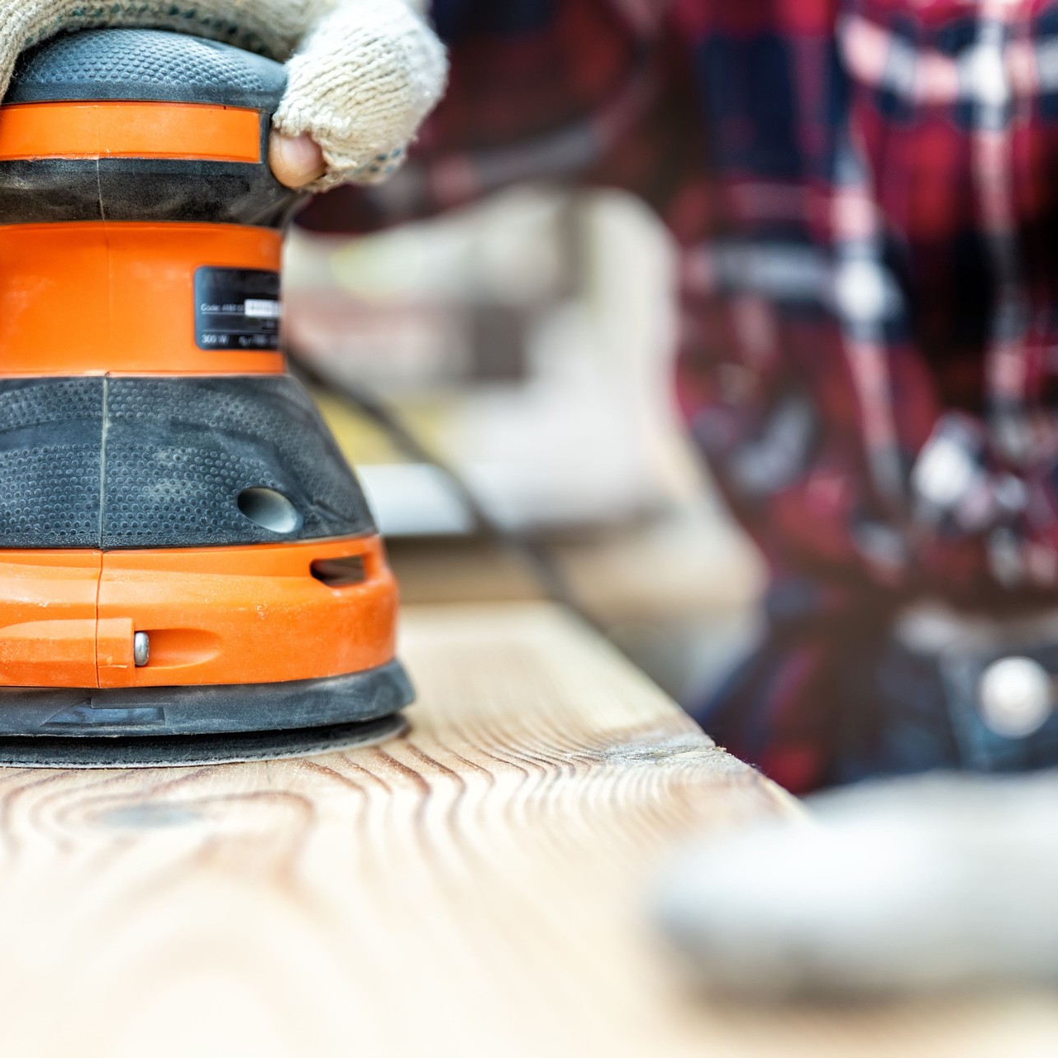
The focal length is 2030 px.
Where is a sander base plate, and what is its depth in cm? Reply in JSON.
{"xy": [119, 747], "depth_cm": 43.3}
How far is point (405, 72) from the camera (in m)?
0.44
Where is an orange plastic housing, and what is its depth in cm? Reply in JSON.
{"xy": [77, 607], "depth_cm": 42.4}
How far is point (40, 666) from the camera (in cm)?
42.5
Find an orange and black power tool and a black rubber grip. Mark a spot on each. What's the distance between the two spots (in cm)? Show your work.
Orange and black power tool: pixel (105, 455), depth ~ 43.4 cm
Black rubber grip: pixel (131, 465), depth ~ 43.3 cm
Gap in the image plane ~ 0.6 cm
Depth gap = 43.4 - 43.3 = 0.1 cm
Total distance = sqrt(gap in the image plane**2 + depth gap**2) = sqrt(0.6**2 + 0.1**2) = 0.6 cm
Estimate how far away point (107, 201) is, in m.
0.43
